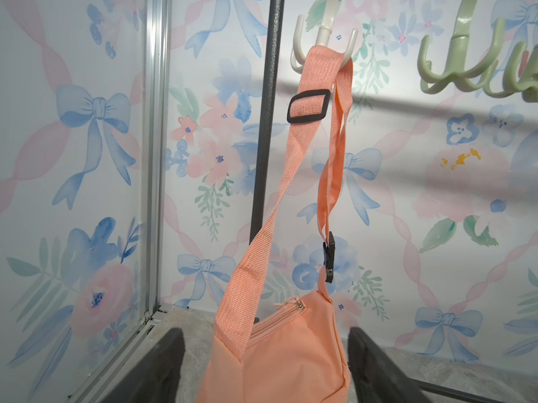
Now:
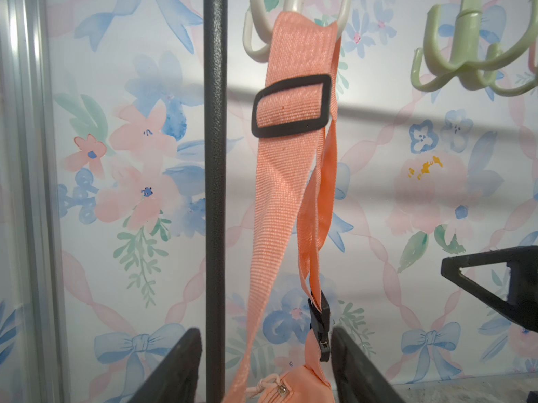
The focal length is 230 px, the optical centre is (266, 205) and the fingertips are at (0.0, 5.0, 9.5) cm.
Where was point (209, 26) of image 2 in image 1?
[270, 41]
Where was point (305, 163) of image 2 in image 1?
[311, 138]
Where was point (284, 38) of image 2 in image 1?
[310, 64]
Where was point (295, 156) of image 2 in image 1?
[306, 134]
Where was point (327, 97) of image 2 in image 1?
[326, 102]
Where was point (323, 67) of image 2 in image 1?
[328, 84]
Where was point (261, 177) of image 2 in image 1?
[289, 147]
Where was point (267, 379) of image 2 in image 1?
[290, 298]
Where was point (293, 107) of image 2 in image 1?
[308, 107]
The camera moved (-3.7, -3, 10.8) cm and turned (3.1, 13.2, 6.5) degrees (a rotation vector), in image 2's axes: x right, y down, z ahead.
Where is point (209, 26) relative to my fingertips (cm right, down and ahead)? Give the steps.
Match in image 1: (270, 41)
Lens distortion: small, but non-square pixels can throw off triangulation
Estimated depth ≈ 14.1 cm
Right of the camera ≈ -3.5 cm
Down from the camera ≈ -10.3 cm
Offset = (right, down, depth) − fingertips = (-3.5, -10.3, 14.1) − (0.0, 5.0, 9.5) = (-3.5, -15.3, 4.6) cm
Between the fingers? no
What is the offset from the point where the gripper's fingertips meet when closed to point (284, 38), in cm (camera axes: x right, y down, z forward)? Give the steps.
Match in image 1: (310, 64)
Lens distortion: small, but non-square pixels can throw off triangulation
Estimated depth ≈ 12.8 cm
Right of the camera ≈ 1.0 cm
Down from the camera ≈ -8.8 cm
Offset = (right, down, depth) − fingertips = (1.0, -8.8, 12.8) − (0.0, 5.0, 9.5) = (1.0, -13.8, 3.3) cm
Between the fingers? no
